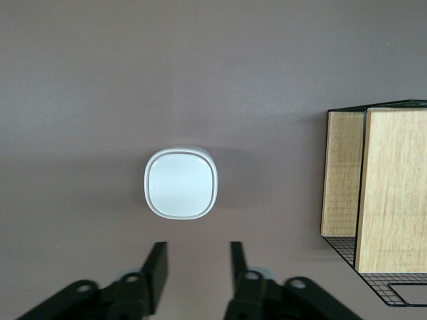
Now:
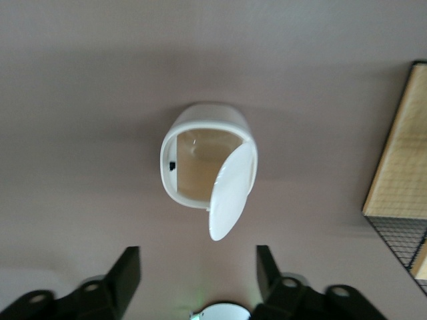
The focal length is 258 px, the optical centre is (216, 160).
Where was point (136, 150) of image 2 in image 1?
[126, 187]
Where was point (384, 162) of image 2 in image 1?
[326, 186]
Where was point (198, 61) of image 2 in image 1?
[175, 115]
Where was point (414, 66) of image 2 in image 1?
[328, 113]
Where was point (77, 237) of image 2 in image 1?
[65, 276]
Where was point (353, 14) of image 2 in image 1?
[279, 81]
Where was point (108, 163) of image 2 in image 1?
[101, 199]
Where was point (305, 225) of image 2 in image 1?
[274, 251]
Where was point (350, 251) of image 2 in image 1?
[319, 276]
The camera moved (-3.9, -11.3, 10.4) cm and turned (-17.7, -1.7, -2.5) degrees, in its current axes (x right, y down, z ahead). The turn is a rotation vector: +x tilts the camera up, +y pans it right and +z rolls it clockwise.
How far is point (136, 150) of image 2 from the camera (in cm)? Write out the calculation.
In image 1: (126, 187)
Lens distortion: small
Without the rotation = (126, 187) rotated by (17.7, 1.7, 2.5) degrees = (134, 103)
Parallax in y = 103 - 150 = -47 px
Pixels from centre = 103 - 160 = -57 px
Depth = (focal length · move down - pixels from centre · move ahead) / parallax = (258 · (-11.3) - (-57) · 10.4) / (-47) = (-2915.4 - (-592.8)) / (-47) = -2322.6 / (-47) = 49.4 cm
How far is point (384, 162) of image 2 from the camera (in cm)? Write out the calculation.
In image 1: (326, 186)
Lens distortion: small
Without the rotation = (326, 186) rotated by (17.7, 1.7, 2.5) degrees = (337, 110)
Parallax in y = 110 - 162 = -52 px
Pixels from centre = 110 - 160 = -50 px
Depth = (focal length · move down - pixels from centre · move ahead) / parallax = (258 · (-11.3) - (-50) · 10.4) / (-52) = (-2915.4 - (-520)) / (-52) = -2395.4 / (-52) = 46.1 cm
